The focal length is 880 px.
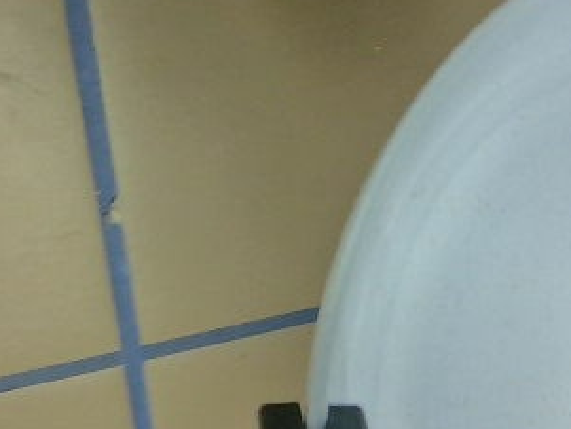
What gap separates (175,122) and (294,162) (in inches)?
2.49

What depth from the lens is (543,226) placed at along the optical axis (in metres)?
0.19

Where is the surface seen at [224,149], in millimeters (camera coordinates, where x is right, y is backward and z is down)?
(-28, -406, -30)

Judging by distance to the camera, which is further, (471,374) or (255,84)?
(255,84)

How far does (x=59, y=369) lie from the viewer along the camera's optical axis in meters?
0.44

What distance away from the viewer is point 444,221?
0.607 ft

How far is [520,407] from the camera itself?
0.20 m

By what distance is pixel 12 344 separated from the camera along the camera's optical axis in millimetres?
427

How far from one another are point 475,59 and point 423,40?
0.25 meters

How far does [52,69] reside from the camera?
14.28 inches

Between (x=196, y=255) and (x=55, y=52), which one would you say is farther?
(x=196, y=255)

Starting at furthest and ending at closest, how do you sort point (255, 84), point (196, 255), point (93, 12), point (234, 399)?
point (234, 399) > point (196, 255) > point (255, 84) > point (93, 12)

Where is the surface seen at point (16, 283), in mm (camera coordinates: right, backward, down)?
(-126, -410, 32)

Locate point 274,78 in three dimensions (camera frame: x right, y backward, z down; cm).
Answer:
(-0.5, -39.5, -6.1)

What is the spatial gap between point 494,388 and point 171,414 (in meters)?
0.31

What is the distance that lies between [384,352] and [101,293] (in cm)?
26.5

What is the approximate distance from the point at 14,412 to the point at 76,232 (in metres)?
0.11

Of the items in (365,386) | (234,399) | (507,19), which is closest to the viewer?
(507,19)

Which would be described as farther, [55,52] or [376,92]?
[376,92]

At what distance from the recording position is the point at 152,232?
418 millimetres

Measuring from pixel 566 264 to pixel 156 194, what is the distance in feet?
0.81

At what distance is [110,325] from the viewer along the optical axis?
1.436 feet

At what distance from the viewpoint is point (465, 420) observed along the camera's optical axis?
195mm
